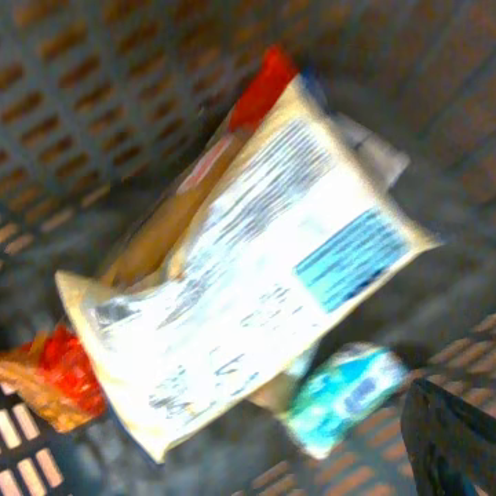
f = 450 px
> A point further along the ray from the pale packet at (240, 277) past the small teal packet at (343, 393) lies on which side of the small teal packet at (343, 393), right or left?
right
> Which one, the pale packet at (240, 277) or the orange-red packet at (54, 379), is not the rightmost of the two?
the orange-red packet
> If the arm must grab whichever item is horizontally nearer the left edge of the image, which does it take, the small teal packet at (343, 393) or the orange-red packet at (54, 379)?
the orange-red packet
